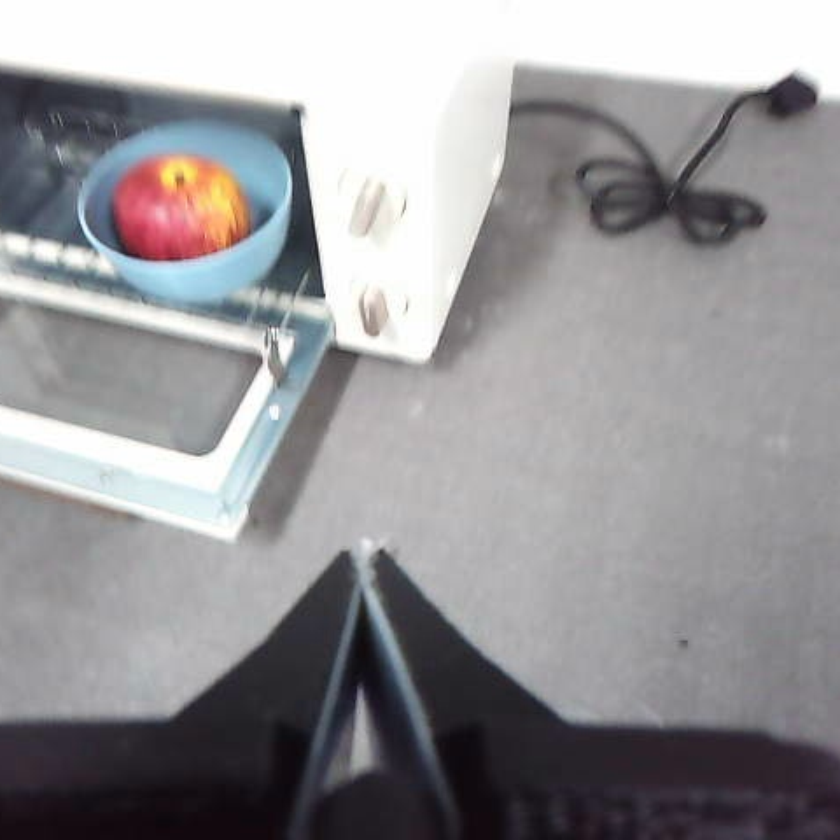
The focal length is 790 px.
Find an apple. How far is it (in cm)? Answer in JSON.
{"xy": [179, 207], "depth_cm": 42.2}
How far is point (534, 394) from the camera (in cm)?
52.0
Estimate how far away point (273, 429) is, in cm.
46.2
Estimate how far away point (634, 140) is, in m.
0.660
